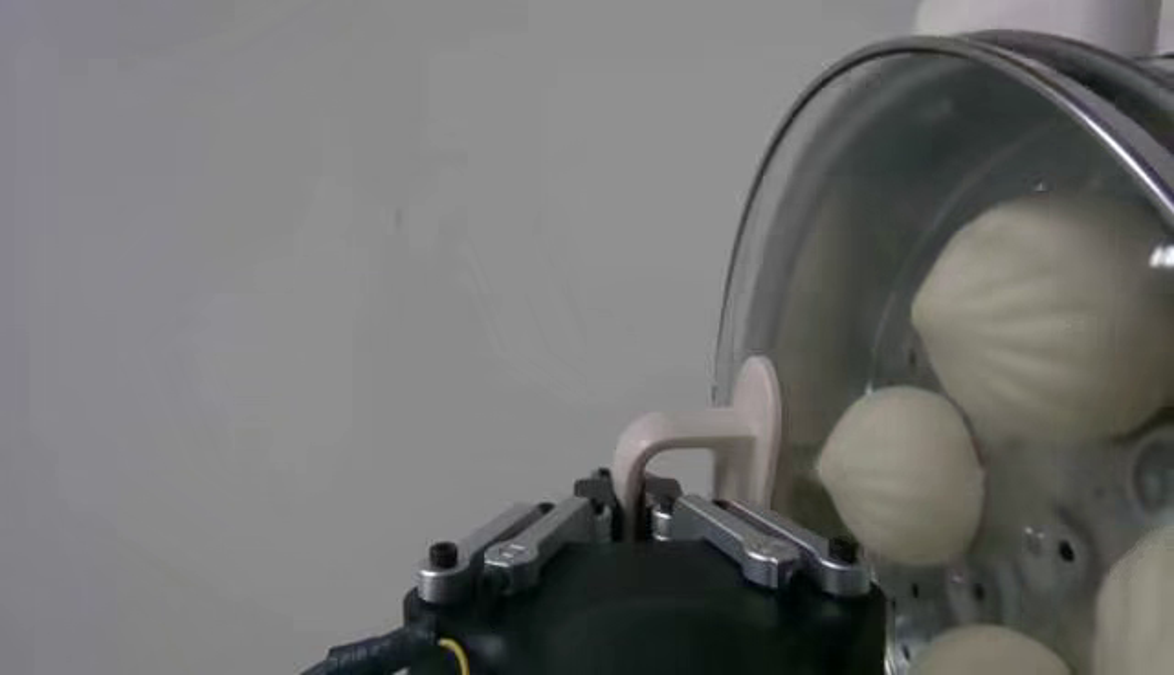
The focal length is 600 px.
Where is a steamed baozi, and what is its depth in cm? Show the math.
Pixel: (899, 470)
Opposite edges: (865, 396), (947, 560)
Apparent size = √((947 − 865)² + (560 − 396)²) = 183 px
True size ≈ 7.2 cm
Distance = focal length × true size ÷ apparent size = 600 × 7.2 ÷ 183 = 23.6 cm
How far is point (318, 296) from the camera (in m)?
0.487
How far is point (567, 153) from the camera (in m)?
0.477
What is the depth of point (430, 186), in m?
0.477
